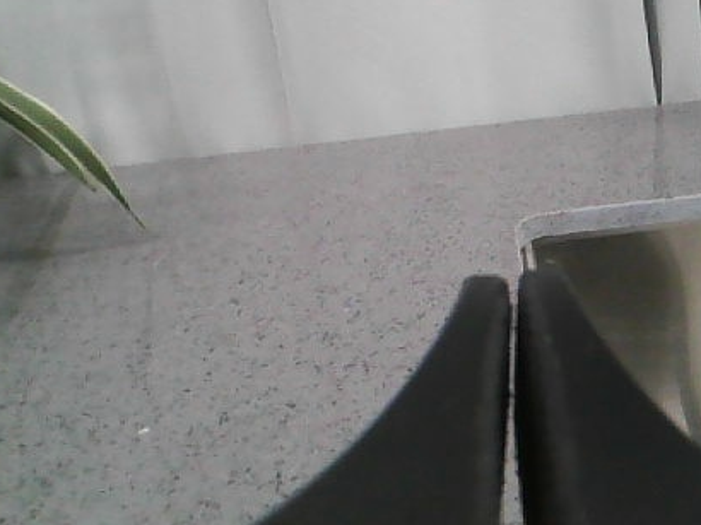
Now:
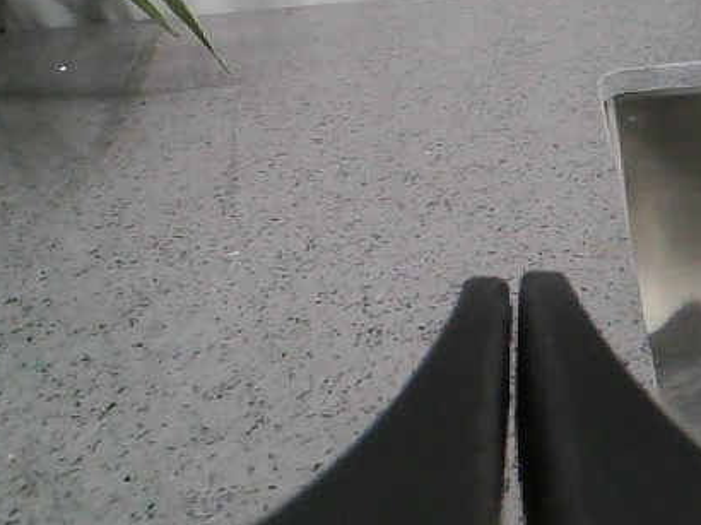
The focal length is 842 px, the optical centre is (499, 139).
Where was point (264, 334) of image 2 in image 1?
[172, 521]
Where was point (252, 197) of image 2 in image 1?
[164, 366]
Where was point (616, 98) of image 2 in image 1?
[534, 242]
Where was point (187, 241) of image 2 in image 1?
[94, 419]
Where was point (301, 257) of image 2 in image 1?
[214, 432]
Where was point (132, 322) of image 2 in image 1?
[33, 513]
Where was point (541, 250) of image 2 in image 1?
hidden
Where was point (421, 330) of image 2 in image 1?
hidden
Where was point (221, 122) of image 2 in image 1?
[135, 283]
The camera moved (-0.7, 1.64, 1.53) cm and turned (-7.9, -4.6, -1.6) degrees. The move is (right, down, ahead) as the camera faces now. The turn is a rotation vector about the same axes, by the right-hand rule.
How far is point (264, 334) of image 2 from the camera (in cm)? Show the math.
In image 1: (172, 521)
Lens distortion: too large to triangulate
Estimated depth ≈ 28.4 cm
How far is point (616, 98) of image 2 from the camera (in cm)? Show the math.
In image 1: (534, 242)
Lens distortion: small
Without the rotation = (534, 242) rotated by (7.9, 4.6, 1.6) degrees = (600, 128)
Parallax in y = 128 - 98 = 30 px
Pixels from centre = 128 - 139 = -11 px
Depth = (focal length × move down - pixels from centre × move ahead) / parallax = (842 × 1.64 - (-11) × 1.53) / 30 = (1380.88 - (-16.83)) / 30 = 1397.71 / 30 = 46.6 cm
